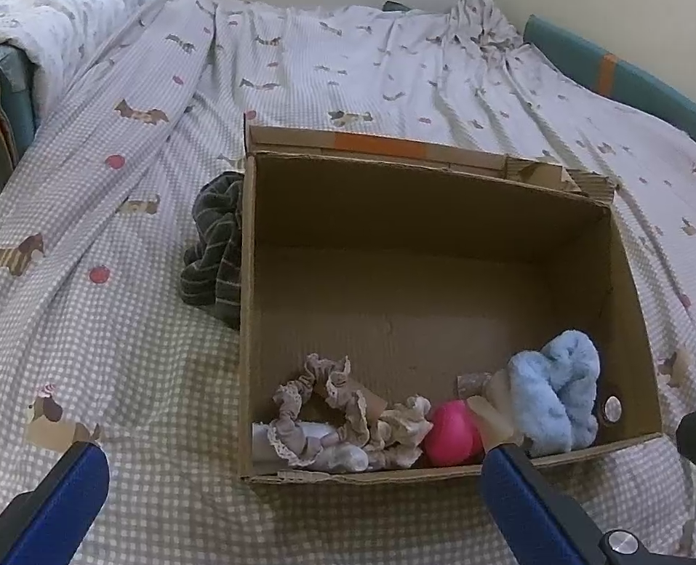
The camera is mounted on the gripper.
Which object has the greater depth, the surface at column 52, row 385 or the surface at column 359, row 24?
Options: the surface at column 359, row 24 | the surface at column 52, row 385
=> the surface at column 359, row 24
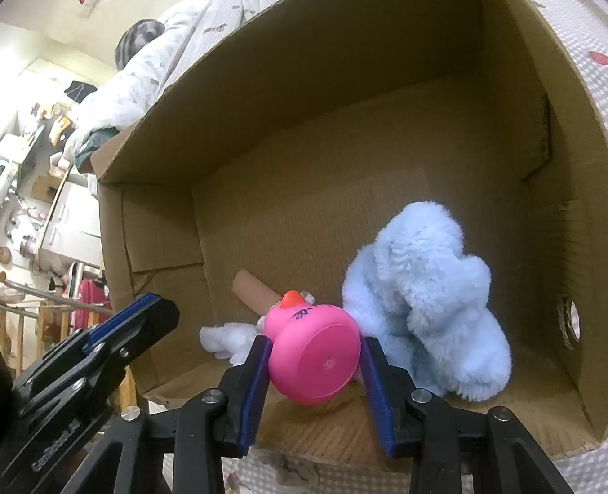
Which object has the greater depth, the surface at column 215, row 312 or the surface at column 508, row 189?
Options: the surface at column 508, row 189 | the surface at column 215, row 312
=> the surface at column 215, row 312
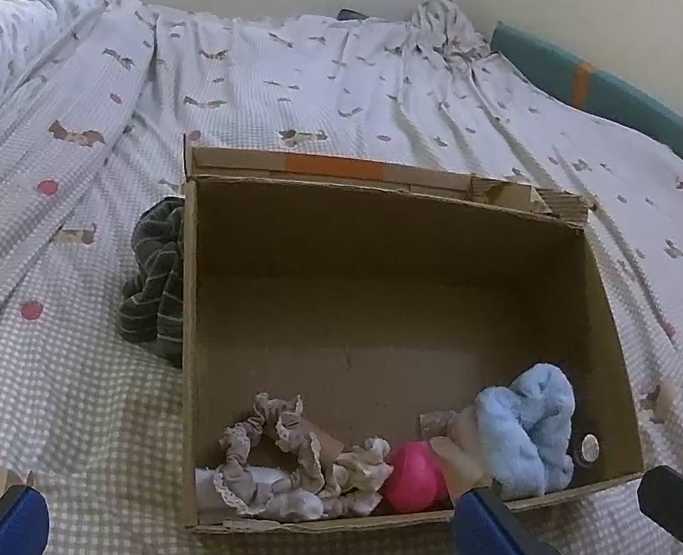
Which object has the greater depth, the surface at column 98, row 327 or the surface at column 21, row 413?
Options: the surface at column 98, row 327 | the surface at column 21, row 413
=> the surface at column 98, row 327
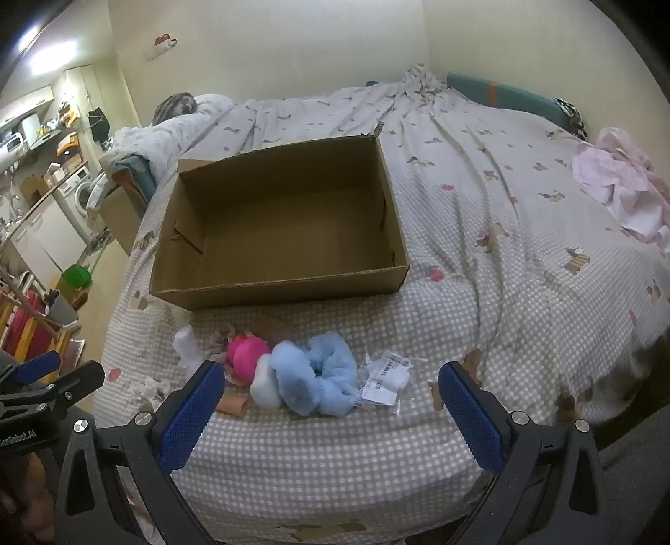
Which object has the greater depth, the surface at column 469, row 429 or the surface at column 263, row 119?
Options: the surface at column 263, row 119 | the surface at column 469, row 429
=> the surface at column 263, row 119
